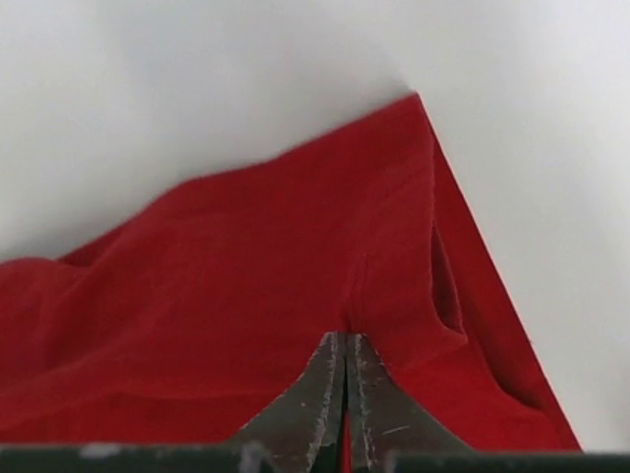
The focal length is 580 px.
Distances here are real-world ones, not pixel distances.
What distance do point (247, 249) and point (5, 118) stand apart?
0.454ft

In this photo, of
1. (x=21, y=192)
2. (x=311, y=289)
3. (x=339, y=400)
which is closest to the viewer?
(x=339, y=400)

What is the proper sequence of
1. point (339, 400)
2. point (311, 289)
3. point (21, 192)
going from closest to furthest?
point (339, 400), point (311, 289), point (21, 192)

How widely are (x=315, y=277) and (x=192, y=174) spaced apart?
0.080m

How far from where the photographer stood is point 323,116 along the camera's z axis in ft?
0.879

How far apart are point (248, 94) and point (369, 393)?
0.647 feet

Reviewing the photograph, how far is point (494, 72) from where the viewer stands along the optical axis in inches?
10.12

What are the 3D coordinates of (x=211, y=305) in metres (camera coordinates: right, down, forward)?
(-0.045, 0.029, 0.252)

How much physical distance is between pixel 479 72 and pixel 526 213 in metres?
0.066

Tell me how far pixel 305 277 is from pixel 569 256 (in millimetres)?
124

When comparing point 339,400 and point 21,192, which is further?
point 21,192

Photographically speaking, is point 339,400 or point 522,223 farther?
point 522,223

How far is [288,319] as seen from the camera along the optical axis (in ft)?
0.806

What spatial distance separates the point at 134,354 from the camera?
0.251 meters

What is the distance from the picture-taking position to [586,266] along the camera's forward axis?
264mm

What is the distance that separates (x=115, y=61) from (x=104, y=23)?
1.7cm

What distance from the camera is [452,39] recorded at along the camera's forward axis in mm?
257

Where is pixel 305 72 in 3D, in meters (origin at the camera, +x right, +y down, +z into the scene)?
(-0.004, -0.073, 0.266)

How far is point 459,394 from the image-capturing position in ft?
0.875

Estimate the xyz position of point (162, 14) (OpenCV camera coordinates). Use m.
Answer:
(-0.068, -0.099, 0.272)

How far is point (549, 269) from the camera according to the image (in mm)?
266

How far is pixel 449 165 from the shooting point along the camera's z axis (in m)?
0.264
